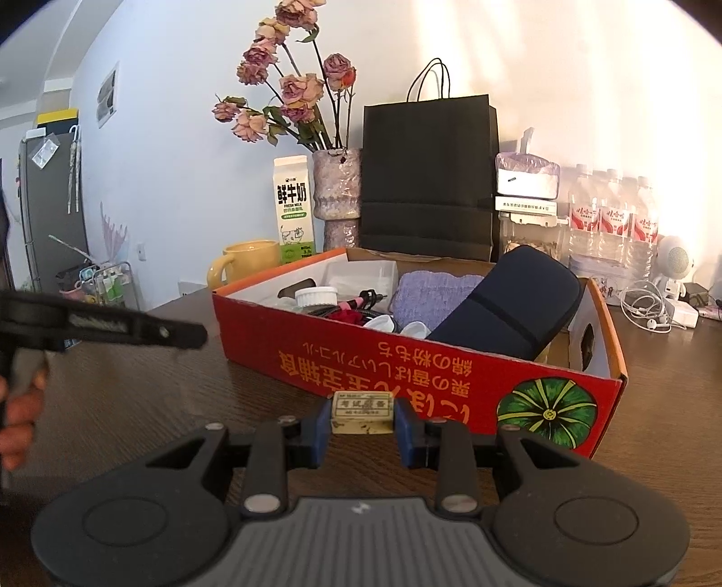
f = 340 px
Work out whether the red cardboard box located at (406, 375) or the small beige eraser block located at (362, 412) is the more distant one. Use a full sentence. Between the red cardboard box located at (406, 375) and the small beige eraser block located at (362, 412), the greater distance from the camera belongs to the red cardboard box.
Work out whether the spot at (520, 105) or the dark blue case located at (506, 307) is the more distant one. Use a full sentence. Between the spot at (520, 105) and the dark blue case located at (506, 307), the greater distance from the camera belongs to the spot at (520, 105).
Work out whether the spot at (580, 247) or the spot at (325, 280) is the more distant one. Use a full sentence. Between the spot at (580, 247) and the spot at (325, 280), the greater distance from the camera belongs to the spot at (580, 247).
Work out whether the spot at (523, 465) or the spot at (574, 246) is the more distant one. Use a full sentence. Between the spot at (523, 465) and the spot at (574, 246), the greater distance from the camera belongs to the spot at (574, 246).
Estimate the distance from the camera to the spot at (549, 88). (in cm) No need to be exact. Tell me briefly. The camera depth at the spot at (549, 88) is 45cm.
